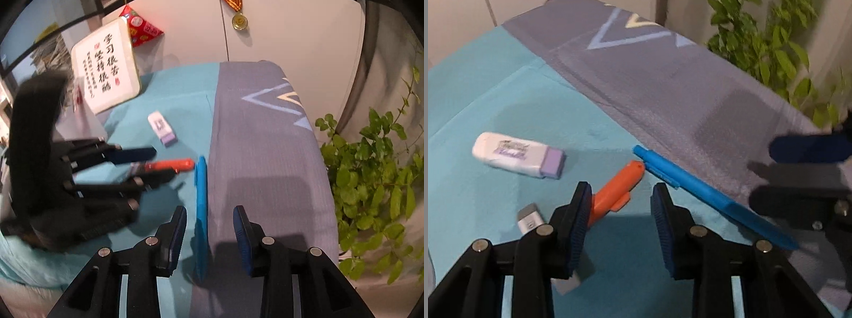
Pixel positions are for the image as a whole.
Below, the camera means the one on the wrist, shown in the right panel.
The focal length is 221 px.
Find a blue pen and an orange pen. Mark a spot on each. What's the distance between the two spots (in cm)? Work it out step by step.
Blue pen: pixel (711, 191), depth ~ 13.0 cm
Orange pen: pixel (616, 197), depth ~ 13.1 cm
Offset across the image ~ 6.1 cm
Depth offset = 13.1 - 13.0 = 0.1 cm
Straight-line distance = sqrt(offset across the image**2 + depth offset**2) = sqrt(6.1**2 + 0.1**2) = 6.1 cm
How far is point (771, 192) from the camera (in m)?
0.08
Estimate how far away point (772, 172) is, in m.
0.14
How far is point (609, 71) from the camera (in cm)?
21.2
